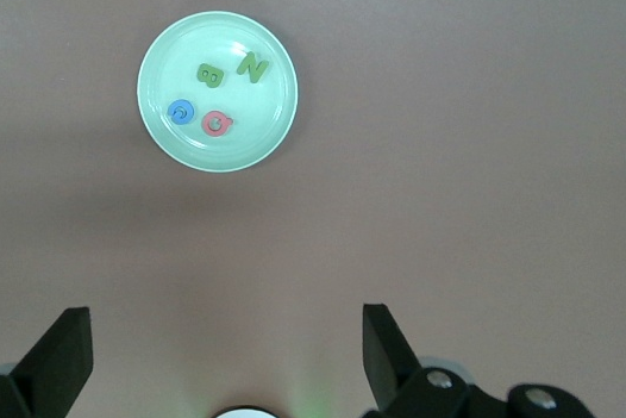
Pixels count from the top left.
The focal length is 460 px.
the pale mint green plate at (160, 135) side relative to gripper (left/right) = left
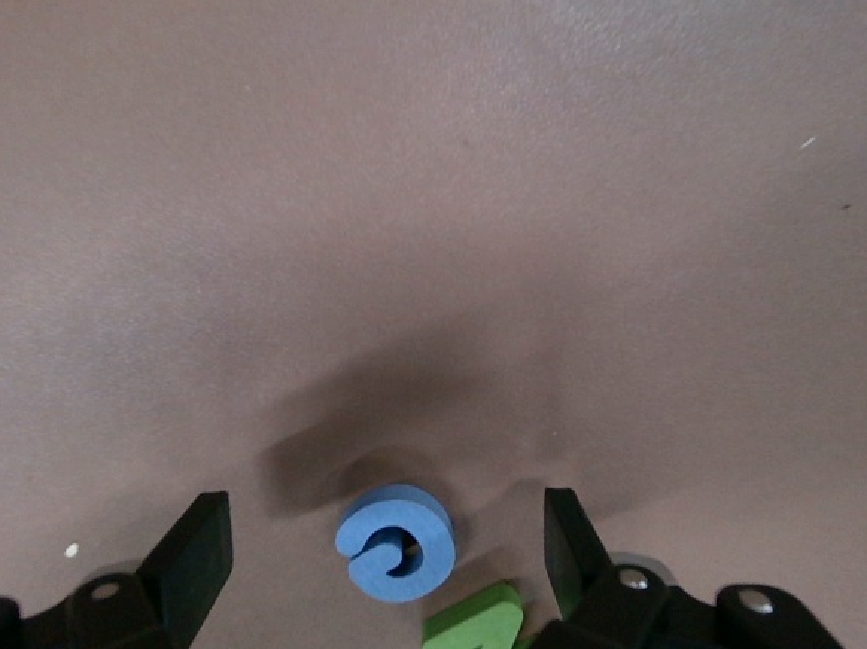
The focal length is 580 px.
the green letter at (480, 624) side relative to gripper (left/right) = right
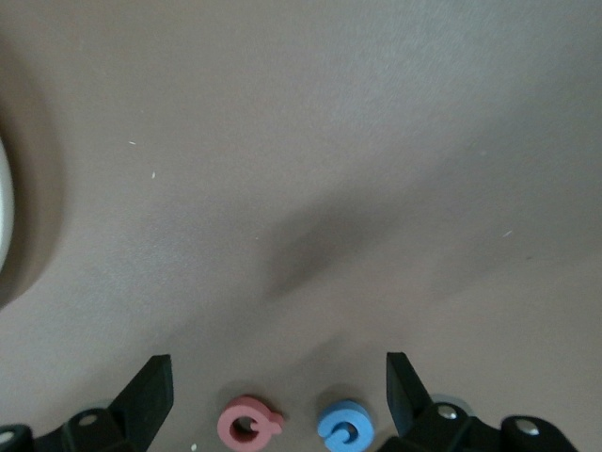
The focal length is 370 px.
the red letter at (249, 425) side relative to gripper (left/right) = left
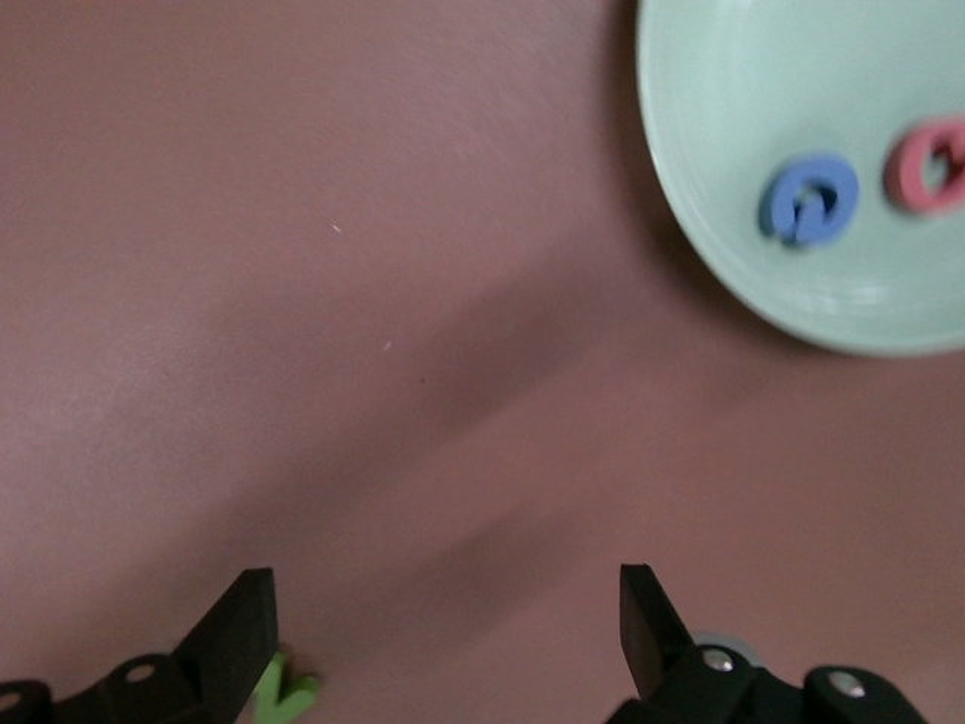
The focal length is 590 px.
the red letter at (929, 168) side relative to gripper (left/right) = right
